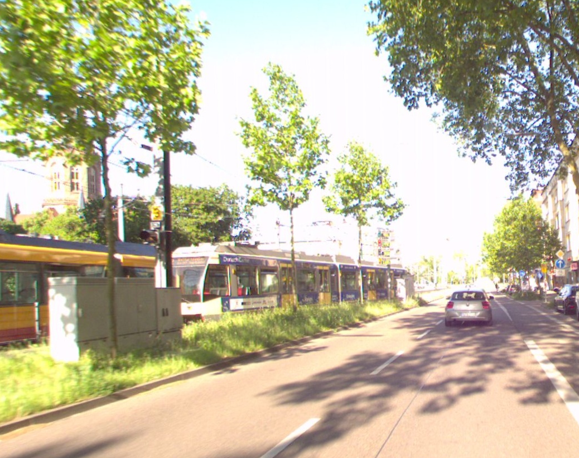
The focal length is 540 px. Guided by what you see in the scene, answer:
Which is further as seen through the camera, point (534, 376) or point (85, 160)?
point (85, 160)

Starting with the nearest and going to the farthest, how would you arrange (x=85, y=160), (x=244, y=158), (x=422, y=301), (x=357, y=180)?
(x=85, y=160), (x=244, y=158), (x=357, y=180), (x=422, y=301)

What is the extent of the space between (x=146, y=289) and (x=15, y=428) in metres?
7.01

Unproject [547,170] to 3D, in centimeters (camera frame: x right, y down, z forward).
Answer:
(1374, -329, 2708)

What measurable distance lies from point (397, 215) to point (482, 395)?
23.2m

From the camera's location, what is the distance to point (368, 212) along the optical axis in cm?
2875

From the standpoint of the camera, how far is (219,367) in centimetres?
1108

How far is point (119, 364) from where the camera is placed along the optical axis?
430 inches

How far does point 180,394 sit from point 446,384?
3.84 metres

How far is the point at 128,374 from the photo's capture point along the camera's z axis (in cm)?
954

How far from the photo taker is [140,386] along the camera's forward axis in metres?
8.99

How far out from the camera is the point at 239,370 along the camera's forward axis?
35.3ft

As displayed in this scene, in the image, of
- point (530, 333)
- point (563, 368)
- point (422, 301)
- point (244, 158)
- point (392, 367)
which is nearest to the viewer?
point (563, 368)

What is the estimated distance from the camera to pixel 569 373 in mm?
7868

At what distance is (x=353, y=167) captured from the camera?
94.5ft

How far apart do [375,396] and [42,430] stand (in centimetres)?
371

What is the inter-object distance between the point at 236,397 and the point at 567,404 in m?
4.52

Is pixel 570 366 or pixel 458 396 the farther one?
pixel 570 366

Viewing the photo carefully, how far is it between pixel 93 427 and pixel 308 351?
22.2ft

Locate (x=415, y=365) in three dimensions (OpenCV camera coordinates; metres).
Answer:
(2.33, 2.51, 9.81)

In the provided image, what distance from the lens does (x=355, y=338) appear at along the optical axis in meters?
15.7

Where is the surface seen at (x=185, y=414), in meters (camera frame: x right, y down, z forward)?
(-1.17, 2.24, 7.12)

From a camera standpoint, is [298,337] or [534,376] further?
[298,337]
